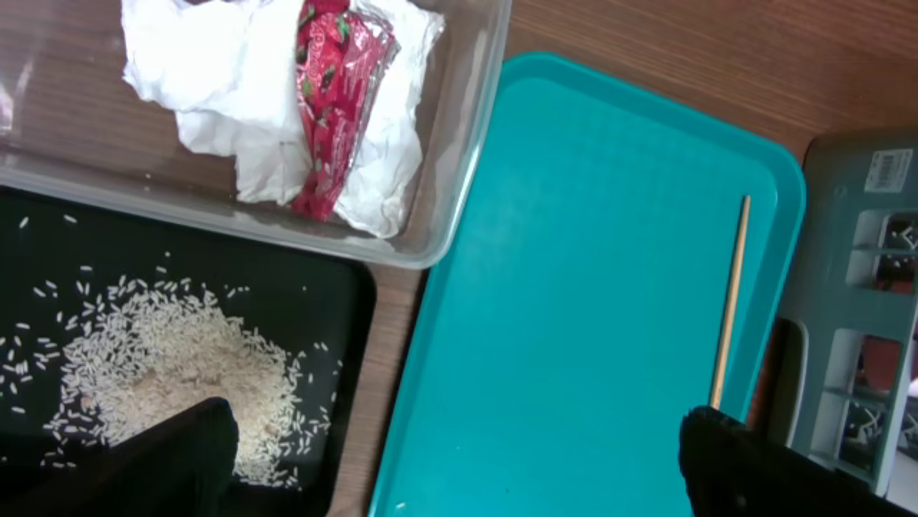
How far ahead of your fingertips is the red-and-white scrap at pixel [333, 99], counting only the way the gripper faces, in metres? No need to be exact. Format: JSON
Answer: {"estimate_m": 0.23}
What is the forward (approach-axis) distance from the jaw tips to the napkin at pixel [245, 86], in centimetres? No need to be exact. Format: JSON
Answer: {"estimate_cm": 24}
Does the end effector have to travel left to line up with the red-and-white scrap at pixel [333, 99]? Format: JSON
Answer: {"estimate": true}
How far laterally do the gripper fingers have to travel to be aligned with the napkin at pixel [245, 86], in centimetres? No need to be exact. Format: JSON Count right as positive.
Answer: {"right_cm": -13}
